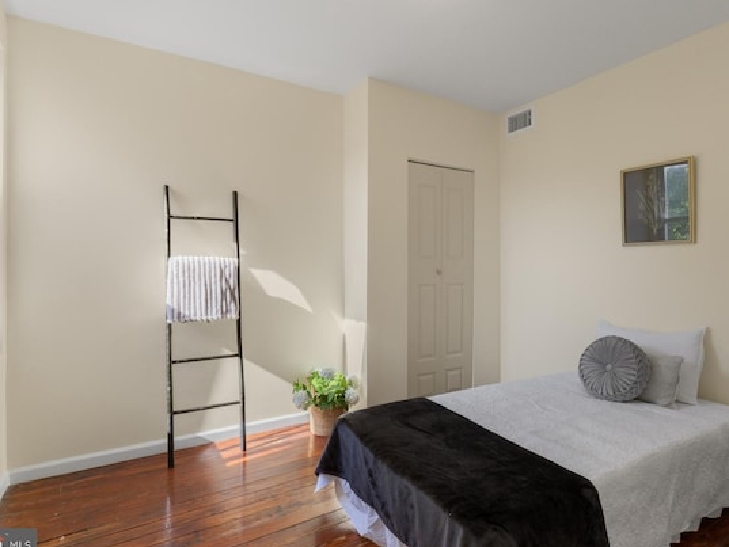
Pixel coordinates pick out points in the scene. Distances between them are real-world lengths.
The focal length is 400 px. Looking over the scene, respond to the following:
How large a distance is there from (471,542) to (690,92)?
281 cm

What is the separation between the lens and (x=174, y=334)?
2.77 metres

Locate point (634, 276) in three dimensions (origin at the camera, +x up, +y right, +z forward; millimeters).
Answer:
(-17, 1840, 2693)

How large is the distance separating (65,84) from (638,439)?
361 cm

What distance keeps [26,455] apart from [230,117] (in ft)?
8.03

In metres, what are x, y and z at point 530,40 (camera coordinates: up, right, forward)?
(1.46, 1.04, 2.48)

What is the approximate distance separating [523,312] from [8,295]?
3.59 metres

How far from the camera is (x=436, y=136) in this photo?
3.35 m

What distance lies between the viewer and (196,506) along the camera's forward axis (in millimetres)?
2138

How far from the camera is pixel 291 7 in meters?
2.23

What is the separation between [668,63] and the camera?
2.50m

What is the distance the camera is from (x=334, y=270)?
3.35 metres

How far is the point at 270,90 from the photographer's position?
3081mm

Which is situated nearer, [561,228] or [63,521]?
[63,521]

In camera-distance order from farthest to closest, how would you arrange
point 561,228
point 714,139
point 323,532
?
point 561,228 → point 714,139 → point 323,532

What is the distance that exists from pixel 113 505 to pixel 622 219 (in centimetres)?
352

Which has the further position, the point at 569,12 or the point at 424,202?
the point at 424,202

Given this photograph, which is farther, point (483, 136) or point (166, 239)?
point (483, 136)

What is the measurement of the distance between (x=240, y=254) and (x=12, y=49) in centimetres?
171

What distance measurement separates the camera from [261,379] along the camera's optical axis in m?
3.07

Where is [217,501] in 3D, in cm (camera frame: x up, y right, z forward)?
(-121, -77, 218)

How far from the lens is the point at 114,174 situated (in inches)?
103

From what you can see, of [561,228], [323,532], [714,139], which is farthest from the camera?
[561,228]
